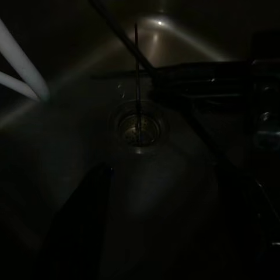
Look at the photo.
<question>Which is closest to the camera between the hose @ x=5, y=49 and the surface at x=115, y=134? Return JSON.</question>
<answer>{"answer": "hose @ x=5, y=49"}</answer>
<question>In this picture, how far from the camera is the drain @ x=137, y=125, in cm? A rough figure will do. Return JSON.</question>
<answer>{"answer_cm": 40}</answer>
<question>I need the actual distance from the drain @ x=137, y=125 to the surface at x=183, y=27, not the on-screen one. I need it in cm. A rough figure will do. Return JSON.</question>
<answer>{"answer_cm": 22}</answer>
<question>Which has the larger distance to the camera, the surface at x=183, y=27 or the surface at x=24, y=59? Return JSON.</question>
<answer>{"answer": "surface at x=183, y=27"}</answer>
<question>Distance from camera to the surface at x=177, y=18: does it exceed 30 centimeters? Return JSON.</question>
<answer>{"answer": true}</answer>
